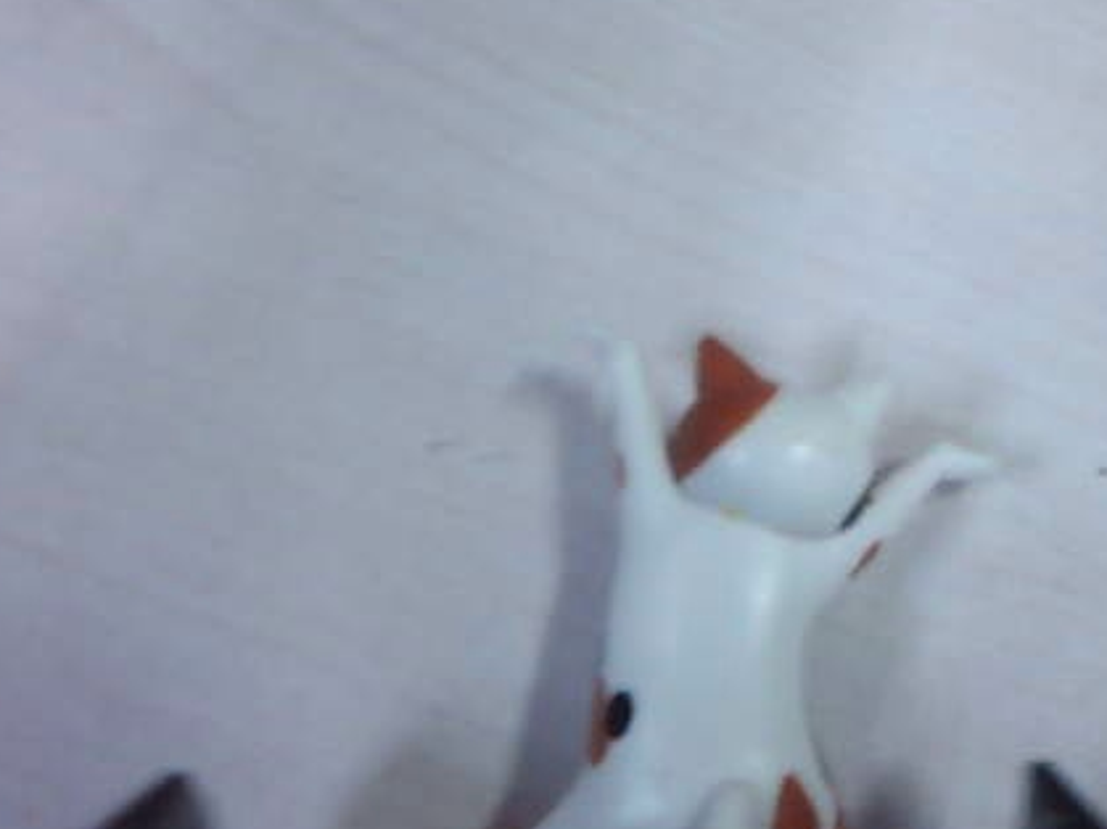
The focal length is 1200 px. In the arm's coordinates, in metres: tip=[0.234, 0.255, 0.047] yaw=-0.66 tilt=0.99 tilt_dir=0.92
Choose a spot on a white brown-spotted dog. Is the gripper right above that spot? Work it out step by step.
White brown-spotted dog: pixel (719, 663)
Spot straight below the gripper: (632, 790)
Offset right in the image ≈ 0.007 m
Offset up in the image ≈ 0.011 m
Image right, in the arm's axes = (cos(yaw), sin(yaw)) = (cos(-0.66), sin(-0.66)) = (0.790, -0.613)
Image up, in the arm's axes = (-sin(yaw), cos(yaw)) = (0.613, 0.790)
Move = offset right · image right + offset up · image up = 0.007 · (0.790, -0.613) + 0.011 · (0.613, 0.790) = (0.012, 0.004) m
Target = tip + move = (0.234, 0.255) + (0.012, 0.004) = (0.246, 0.259) m
Distance to move = √(0.012² + 0.004²) = 0.013 m
Lined up (within 0.02 m)? 0.013 < 0.02, so yes
